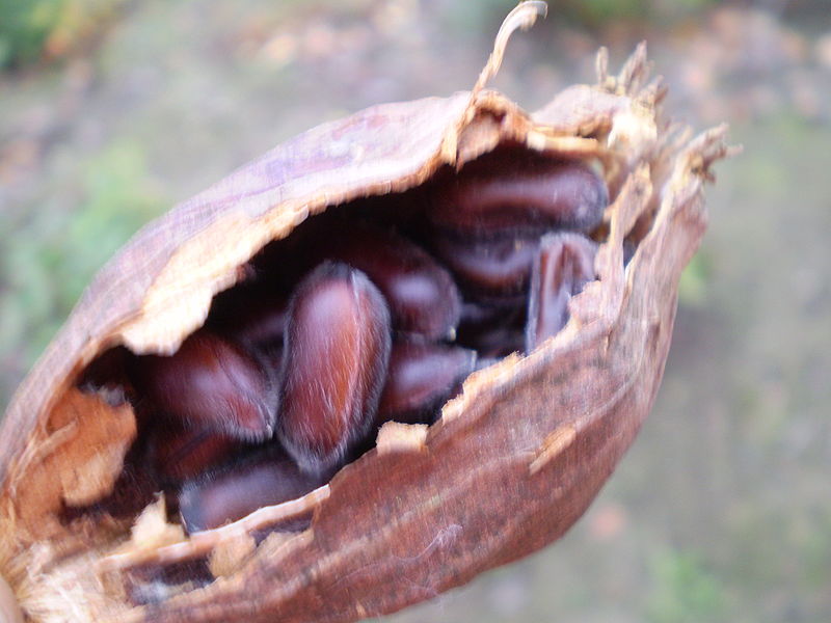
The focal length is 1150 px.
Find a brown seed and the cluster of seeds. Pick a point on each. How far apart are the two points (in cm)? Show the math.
Brown seed: at (332, 366), depth ≈ 5.6 cm
Cluster of seeds: at (360, 330), depth ≈ 5.7 cm
Offset across the image ≈ 0.2 cm
Depth offset = 5.7 - 5.6 = 0.1 cm
Straight-line distance = √(offset across the image² + depth offset²) = √(0.2² + 0.1²) = 0.2 cm
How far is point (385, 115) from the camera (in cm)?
6.0
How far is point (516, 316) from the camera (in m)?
0.063
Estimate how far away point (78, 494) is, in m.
0.058
